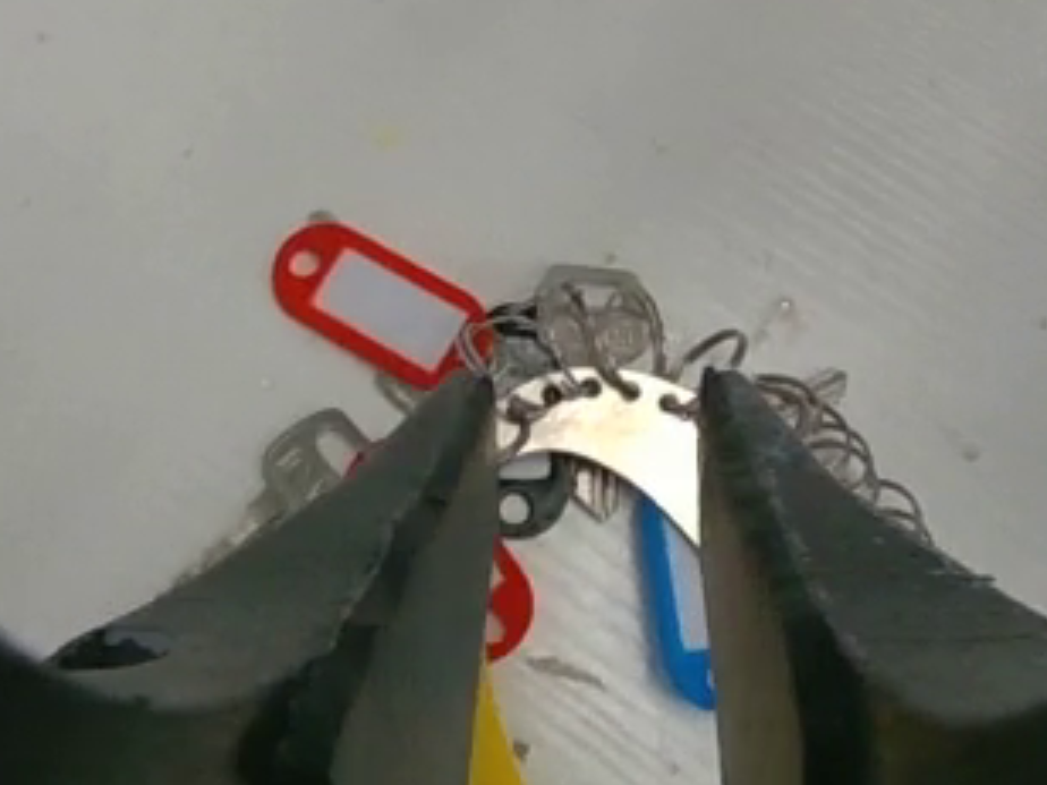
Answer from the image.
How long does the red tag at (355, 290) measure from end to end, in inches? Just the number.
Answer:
1.6
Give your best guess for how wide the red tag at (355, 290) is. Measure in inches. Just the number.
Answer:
0.9
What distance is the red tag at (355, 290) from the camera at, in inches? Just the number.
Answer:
11.0
